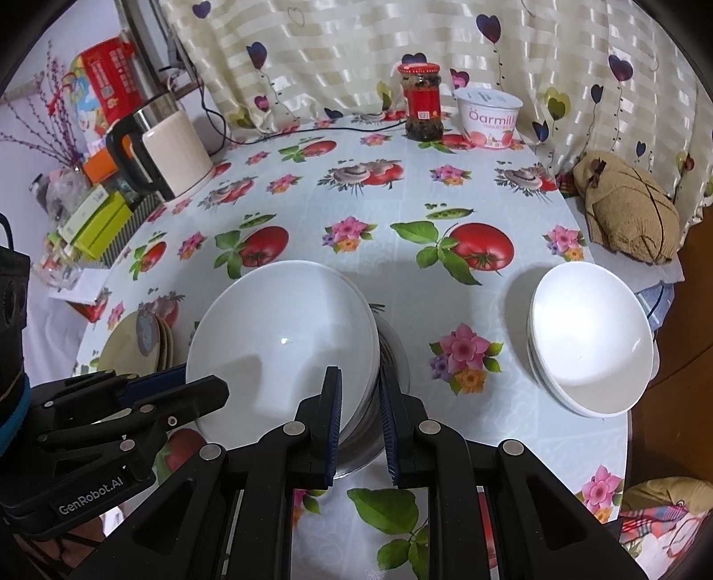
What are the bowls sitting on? A table with a patterned tablecloth
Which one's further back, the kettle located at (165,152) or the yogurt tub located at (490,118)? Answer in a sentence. The kettle is more distant.
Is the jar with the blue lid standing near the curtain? The jar near the curtain has a red lid, not a blue one.
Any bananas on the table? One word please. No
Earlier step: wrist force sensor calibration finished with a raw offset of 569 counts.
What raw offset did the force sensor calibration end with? The calibration ended with a raw offset of 569 counts.
